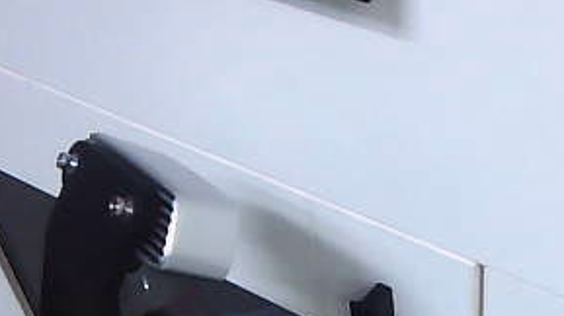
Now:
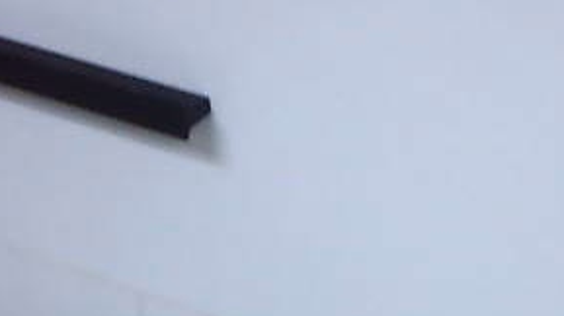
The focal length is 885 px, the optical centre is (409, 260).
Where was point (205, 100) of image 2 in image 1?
out of view
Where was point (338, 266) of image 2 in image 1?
[545, 164]
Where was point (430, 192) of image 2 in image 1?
out of view
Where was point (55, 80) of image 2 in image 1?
out of view
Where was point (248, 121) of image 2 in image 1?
out of view
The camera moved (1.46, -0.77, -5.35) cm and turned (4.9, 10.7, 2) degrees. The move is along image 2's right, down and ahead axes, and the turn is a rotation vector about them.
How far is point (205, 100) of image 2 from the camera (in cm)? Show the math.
In image 1: out of view, so can't triangulate
Depth by eye ≈ 27.6 cm
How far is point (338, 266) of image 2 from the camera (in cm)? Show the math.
In image 1: (545, 164)
Lens distortion: small
Corrected for the turn = (545, 164) rotated by (-4.9, -10.7, -2) degrees = (376, 239)
Parallax in x = 376 - 338 = 38 px
Pixels from centre = 376 - 409 = -33 px
Depth = (focal length × move right - pixels from centre × move ahead) / parallax = (885 × 1.46 - (-33) × (-5.35)) / 38 = (1292.1 - 176.55) / 38 = 1115.55 / 38 = 29.4 cm
